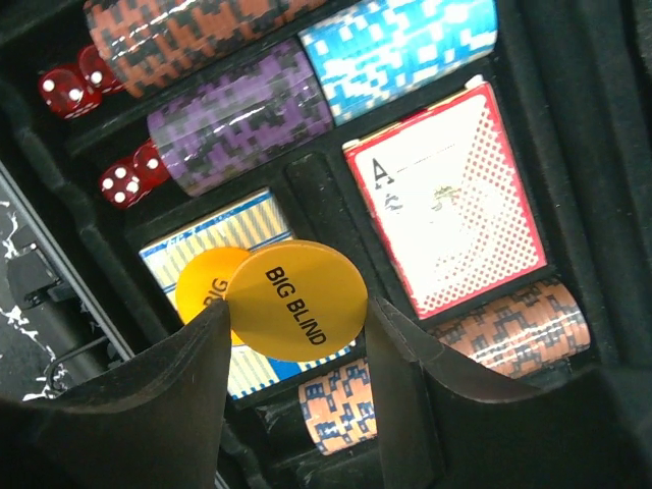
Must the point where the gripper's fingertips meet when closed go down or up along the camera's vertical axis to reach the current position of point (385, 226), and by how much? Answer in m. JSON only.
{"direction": "up", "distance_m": 0.028}

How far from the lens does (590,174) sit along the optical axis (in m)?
0.179

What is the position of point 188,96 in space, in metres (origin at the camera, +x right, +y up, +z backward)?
(-0.054, 0.058, -0.172)

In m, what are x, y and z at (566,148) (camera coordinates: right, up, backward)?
(0.097, 0.039, -0.182)

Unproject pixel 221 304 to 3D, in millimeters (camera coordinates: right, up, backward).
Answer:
(-32, -18, -132)

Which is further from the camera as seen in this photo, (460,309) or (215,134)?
(460,309)

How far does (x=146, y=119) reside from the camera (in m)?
0.186

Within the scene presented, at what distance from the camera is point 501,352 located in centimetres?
20.8

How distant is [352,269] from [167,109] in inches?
3.87

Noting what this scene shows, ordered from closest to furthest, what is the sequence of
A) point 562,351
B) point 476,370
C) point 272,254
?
point 476,370, point 272,254, point 562,351

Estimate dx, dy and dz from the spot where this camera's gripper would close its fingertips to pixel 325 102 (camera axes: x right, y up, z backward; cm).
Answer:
(0.8, 7.4, -1.9)

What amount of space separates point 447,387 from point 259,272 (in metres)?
0.080

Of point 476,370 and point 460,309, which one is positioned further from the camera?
point 460,309

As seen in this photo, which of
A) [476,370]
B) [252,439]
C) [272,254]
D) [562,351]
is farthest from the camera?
[252,439]

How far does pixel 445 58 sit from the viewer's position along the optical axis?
16.9cm

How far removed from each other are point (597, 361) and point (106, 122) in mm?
257

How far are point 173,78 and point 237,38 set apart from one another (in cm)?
3.0

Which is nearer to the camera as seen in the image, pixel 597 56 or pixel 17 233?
pixel 597 56

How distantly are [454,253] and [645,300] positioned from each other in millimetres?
79

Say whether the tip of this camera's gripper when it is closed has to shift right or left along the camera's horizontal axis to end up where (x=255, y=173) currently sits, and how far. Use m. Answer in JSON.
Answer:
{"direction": "left", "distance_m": 0.023}

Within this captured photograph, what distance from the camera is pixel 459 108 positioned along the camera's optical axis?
7.30 inches

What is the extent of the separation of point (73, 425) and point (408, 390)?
6.0cm

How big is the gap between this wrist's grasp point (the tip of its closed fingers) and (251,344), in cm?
2.3

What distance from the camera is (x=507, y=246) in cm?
20.7

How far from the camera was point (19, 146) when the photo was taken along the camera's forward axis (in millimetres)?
169

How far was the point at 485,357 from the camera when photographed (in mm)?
208

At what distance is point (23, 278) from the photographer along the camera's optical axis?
19.7 cm
